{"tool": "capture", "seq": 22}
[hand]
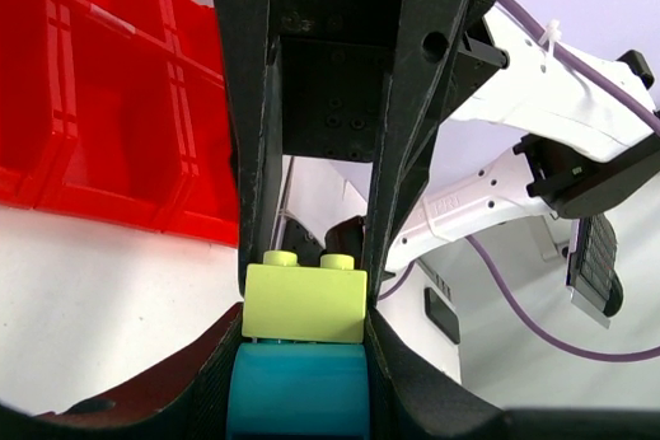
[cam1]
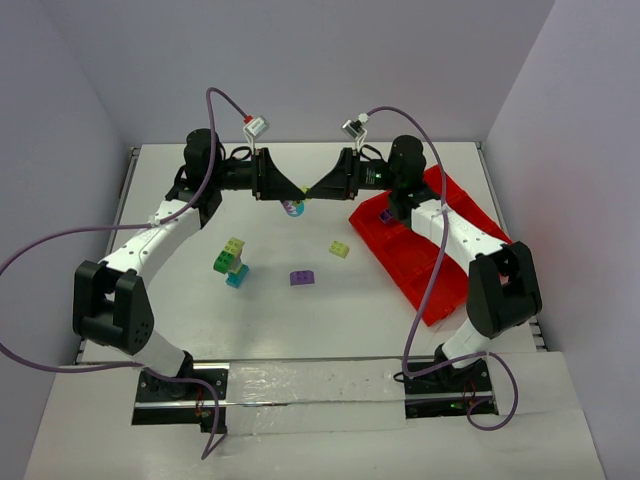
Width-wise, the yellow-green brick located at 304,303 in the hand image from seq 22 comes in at 0.7 inches.
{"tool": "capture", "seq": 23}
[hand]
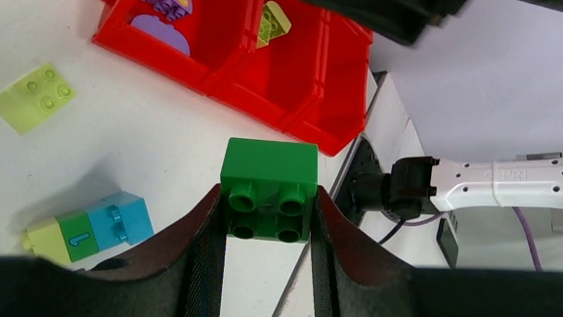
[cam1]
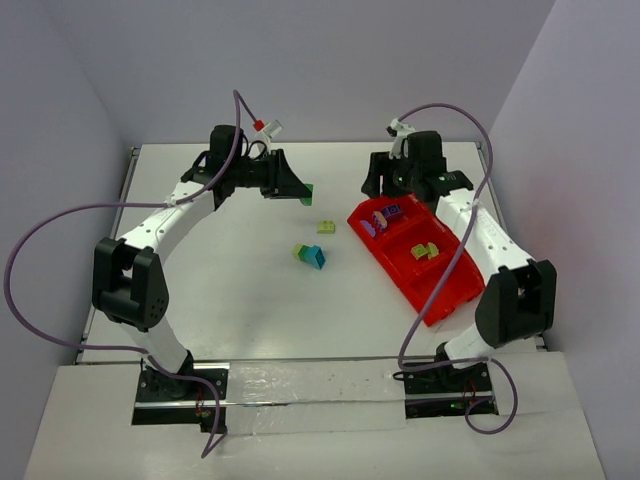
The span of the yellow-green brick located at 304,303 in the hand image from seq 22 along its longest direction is 1.2 inches.
